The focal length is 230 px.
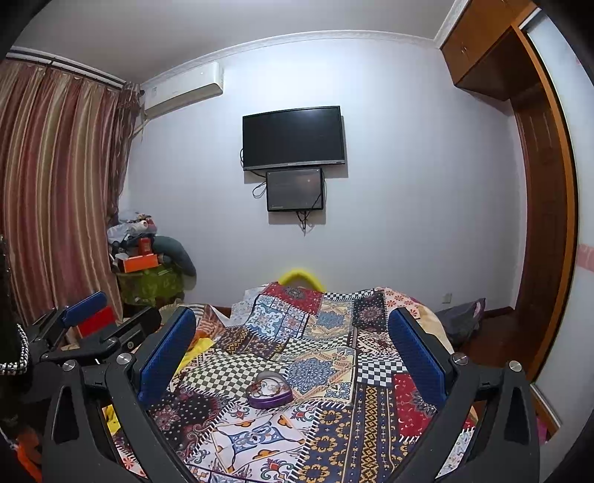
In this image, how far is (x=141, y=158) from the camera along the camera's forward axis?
181.1cm

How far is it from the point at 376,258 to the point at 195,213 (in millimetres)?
1456

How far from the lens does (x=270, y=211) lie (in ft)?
5.446

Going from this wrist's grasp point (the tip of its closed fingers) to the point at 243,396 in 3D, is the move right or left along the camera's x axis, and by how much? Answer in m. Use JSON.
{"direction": "left", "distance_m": 0.105}

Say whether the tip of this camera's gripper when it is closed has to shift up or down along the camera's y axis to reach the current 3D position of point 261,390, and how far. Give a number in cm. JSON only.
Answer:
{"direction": "down", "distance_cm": 28.0}

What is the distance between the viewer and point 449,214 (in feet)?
4.595

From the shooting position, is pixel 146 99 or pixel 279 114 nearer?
pixel 279 114

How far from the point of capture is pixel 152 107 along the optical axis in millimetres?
1604

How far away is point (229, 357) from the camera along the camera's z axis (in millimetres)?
572

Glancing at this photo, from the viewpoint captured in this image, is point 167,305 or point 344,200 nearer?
point 167,305

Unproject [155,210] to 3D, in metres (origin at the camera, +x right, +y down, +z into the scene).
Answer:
(-1.238, -0.323, 1.844)

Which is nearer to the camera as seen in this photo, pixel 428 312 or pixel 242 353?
pixel 242 353

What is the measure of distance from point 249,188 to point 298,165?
41.5cm

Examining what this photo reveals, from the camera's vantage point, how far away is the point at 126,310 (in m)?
1.536

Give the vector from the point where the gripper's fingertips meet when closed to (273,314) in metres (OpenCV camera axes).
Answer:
(-0.061, 0.214, 0.687)

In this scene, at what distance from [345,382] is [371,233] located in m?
1.280

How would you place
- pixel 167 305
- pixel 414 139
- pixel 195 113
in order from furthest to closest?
pixel 195 113
pixel 414 139
pixel 167 305

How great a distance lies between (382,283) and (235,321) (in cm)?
117.8

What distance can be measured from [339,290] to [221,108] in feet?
5.717

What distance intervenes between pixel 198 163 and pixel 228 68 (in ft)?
3.034

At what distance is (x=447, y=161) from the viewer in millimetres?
1340

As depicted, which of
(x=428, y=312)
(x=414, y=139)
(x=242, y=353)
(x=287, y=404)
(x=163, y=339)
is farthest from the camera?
(x=414, y=139)

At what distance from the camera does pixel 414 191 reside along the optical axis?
56.50 inches

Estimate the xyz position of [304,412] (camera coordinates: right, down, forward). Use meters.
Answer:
(0.028, 0.309, 0.343)

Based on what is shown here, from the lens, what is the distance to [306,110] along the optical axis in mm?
1425

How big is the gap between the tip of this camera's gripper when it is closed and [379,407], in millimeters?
383

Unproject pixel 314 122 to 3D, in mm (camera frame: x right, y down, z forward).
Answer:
(172, -859, 1429)
